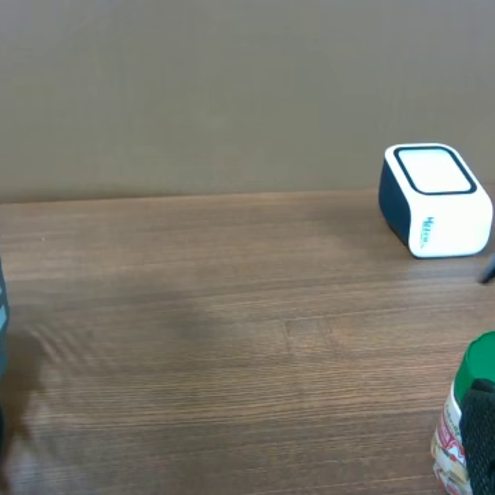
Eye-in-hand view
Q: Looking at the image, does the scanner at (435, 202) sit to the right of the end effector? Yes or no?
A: yes
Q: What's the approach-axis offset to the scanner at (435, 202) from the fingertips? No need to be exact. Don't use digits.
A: three hundred fifty-six millimetres
